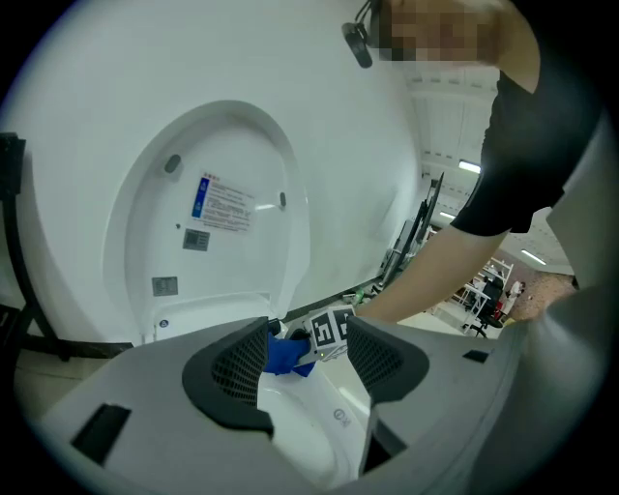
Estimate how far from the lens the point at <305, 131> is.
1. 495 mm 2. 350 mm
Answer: 1. 495 mm
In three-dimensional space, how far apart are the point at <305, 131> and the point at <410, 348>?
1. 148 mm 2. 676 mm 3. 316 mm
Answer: 2. 676 mm
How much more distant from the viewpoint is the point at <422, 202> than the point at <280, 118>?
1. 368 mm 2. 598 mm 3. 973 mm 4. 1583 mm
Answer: 3. 973 mm
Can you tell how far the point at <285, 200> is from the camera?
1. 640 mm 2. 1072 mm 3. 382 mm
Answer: 3. 382 mm
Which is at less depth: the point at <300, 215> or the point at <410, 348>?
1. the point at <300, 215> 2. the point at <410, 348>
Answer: 2. the point at <410, 348>
